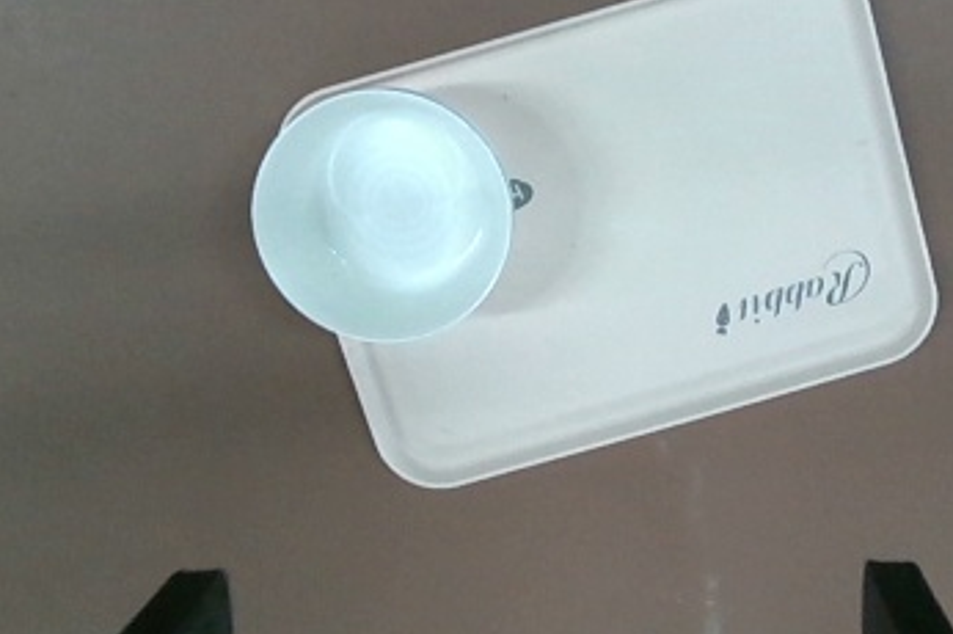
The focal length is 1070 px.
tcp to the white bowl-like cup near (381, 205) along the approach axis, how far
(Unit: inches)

14.5 inches along the approach axis.

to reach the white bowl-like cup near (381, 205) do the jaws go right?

no

